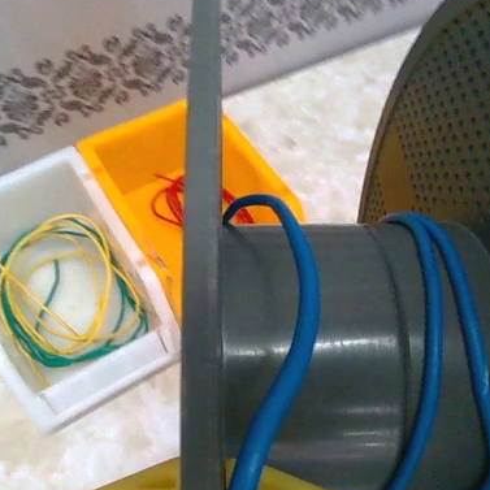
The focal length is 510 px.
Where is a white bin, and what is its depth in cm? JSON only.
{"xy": [55, 185], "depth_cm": 41.0}
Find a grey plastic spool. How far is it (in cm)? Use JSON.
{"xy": [346, 428], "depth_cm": 10.8}
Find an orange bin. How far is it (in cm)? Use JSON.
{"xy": [128, 156], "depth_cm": 43.5}
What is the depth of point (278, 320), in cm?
10.9
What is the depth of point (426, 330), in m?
0.109
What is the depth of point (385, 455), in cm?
10.9
